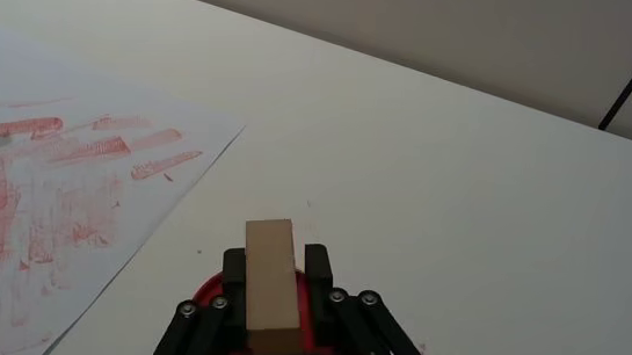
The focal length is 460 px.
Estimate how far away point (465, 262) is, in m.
0.225
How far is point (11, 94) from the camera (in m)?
0.295
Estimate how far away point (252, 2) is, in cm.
39.8
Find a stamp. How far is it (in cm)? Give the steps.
Location: (273, 288)
Opposite edges: (246, 289), (296, 285)
Size in pixels = √((296 - 246)² + (289 - 285)²) = 50 px
Actual size ≈ 1.6 cm
Depth = focal length · actual size / size in pixels = 460 · 1.6 / 50 = 14.7 cm
